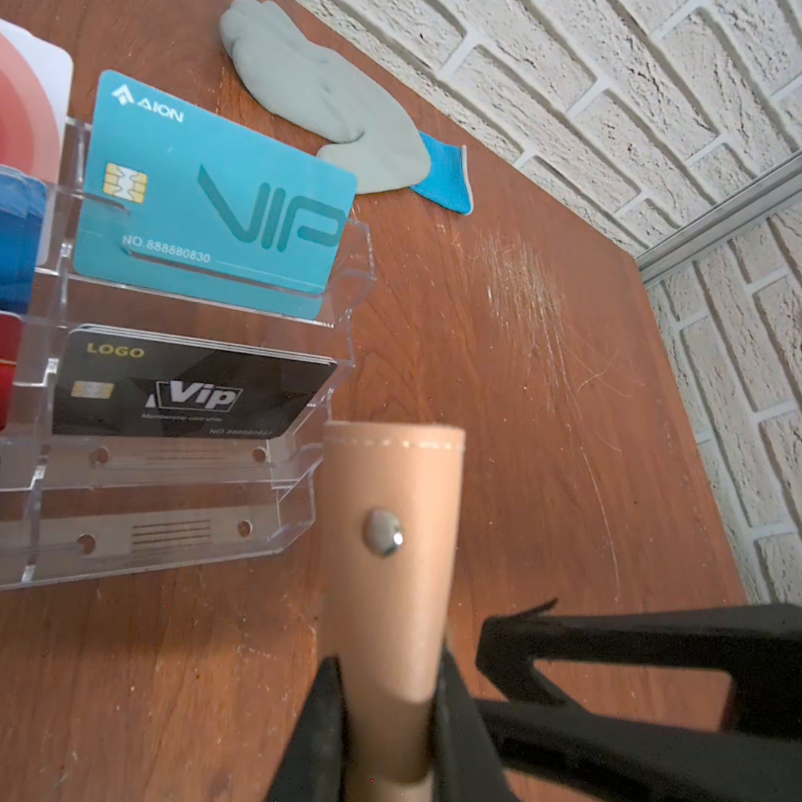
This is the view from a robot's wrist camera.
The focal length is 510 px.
In the image, should the blue card at pixel (x=213, y=212) move up or down to reach the black VIP credit card at pixel (x=152, y=384)? down
Holding the camera still, in which sideways direction must the blue card at pixel (x=213, y=212) be moved to be centred in the image? right
